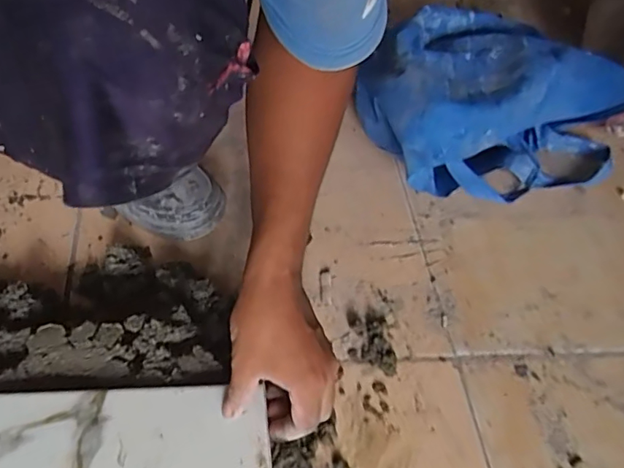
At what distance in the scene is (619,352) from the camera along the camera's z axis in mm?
602

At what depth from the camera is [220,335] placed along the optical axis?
1.635ft

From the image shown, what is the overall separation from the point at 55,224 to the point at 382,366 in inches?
15.22

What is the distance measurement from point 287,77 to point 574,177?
52.7cm

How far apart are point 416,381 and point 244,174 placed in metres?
0.307

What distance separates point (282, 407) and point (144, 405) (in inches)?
4.38

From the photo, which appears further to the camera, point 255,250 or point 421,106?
point 421,106

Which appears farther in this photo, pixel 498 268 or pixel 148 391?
pixel 498 268

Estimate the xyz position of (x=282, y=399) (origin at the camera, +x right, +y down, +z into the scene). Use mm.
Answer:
(-25, 133, 423)

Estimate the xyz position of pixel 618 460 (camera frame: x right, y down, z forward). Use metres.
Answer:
(0.283, 0.211, 0.534)

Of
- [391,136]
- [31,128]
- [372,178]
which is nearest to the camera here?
[31,128]

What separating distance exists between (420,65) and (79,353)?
1.653 feet

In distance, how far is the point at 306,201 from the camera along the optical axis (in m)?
0.393

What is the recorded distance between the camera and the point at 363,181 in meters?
0.683

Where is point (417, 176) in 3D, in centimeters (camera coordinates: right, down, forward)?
(11.6, -6.6, 59.9)

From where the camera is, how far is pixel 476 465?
1.649 ft

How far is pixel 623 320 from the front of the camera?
2.036 ft

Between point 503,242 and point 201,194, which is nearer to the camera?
point 201,194

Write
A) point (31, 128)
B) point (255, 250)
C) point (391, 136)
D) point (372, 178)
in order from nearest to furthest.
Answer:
point (31, 128), point (255, 250), point (391, 136), point (372, 178)

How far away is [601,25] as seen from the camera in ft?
2.777

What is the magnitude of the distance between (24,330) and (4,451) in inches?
4.26

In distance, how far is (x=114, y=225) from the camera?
564mm

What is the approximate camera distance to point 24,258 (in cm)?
52.1
